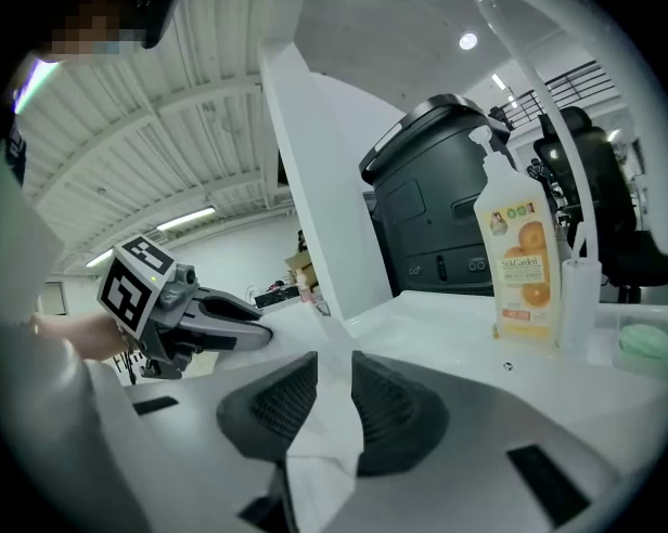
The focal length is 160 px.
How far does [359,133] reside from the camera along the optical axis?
4.791 feet

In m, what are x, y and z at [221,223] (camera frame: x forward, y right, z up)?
(3.436, -2.674, 1.046)

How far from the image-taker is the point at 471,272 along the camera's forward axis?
392 mm

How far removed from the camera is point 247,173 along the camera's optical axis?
2.464 m

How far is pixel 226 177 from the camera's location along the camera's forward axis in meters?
2.334

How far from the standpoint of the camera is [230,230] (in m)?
3.673

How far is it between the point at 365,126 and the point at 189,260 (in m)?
4.489

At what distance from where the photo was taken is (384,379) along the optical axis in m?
0.070

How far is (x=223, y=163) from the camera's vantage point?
201.3 cm

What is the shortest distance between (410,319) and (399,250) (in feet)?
1.053

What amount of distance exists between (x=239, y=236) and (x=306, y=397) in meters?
4.420

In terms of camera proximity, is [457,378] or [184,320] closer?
[457,378]

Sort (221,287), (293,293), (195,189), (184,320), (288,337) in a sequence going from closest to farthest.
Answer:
(184,320) < (288,337) < (293,293) < (195,189) < (221,287)

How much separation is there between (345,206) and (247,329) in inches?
22.06

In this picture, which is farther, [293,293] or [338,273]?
[293,293]

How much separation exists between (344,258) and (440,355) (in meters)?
0.428

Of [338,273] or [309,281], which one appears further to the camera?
[309,281]

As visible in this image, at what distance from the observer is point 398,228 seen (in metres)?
0.603

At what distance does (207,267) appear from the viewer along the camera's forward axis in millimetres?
3418

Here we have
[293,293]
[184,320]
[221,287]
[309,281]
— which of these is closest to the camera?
[184,320]

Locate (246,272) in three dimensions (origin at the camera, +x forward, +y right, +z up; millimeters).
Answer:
(3736, -2132, -132)

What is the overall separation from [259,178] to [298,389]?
10.484 feet

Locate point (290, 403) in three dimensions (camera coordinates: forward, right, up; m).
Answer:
(0.070, -0.024, -0.073)
